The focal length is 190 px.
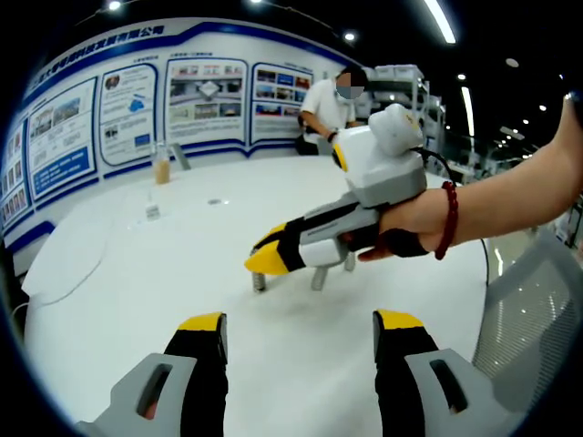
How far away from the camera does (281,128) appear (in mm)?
2365

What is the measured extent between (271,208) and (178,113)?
1922 millimetres

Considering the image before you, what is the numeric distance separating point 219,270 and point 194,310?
0.077m

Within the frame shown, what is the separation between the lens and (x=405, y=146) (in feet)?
0.381

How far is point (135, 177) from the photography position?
58.12 inches

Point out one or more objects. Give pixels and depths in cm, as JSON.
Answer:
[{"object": "metal pins", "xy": [260, 282], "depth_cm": 21.9}]

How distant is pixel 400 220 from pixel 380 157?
0.053 meters

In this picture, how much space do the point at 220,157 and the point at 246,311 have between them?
221.1cm

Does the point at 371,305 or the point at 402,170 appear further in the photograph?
the point at 371,305

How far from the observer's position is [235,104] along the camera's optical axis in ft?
6.063

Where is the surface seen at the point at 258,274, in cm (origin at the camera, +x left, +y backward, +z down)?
(4.3, -21.2, 5.8)

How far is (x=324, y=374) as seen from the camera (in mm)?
133

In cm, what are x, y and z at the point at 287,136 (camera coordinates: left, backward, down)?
(12.5, -247.7, -120.5)

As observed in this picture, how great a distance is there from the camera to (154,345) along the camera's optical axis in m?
0.131

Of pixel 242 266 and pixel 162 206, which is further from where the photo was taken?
pixel 162 206

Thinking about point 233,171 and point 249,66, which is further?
point 249,66

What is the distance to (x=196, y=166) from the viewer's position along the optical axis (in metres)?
1.907

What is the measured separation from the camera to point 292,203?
1.627 feet
